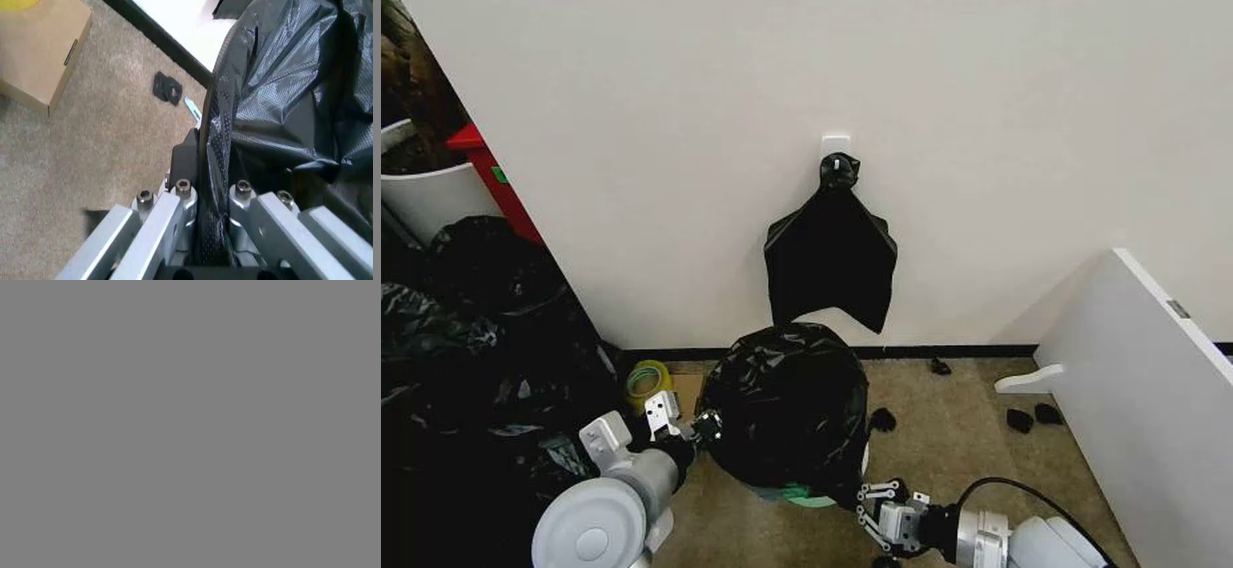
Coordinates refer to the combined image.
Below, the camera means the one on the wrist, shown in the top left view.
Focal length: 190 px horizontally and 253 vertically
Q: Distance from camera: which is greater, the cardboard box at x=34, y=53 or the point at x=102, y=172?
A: The point at x=102, y=172
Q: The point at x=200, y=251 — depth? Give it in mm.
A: 90 millimetres
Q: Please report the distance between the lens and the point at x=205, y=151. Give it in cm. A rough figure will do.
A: 9 centimetres
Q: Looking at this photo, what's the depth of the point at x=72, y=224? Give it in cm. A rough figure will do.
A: 37 centimetres
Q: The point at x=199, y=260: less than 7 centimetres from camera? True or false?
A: False
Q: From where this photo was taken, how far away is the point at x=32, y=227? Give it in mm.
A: 330 millimetres
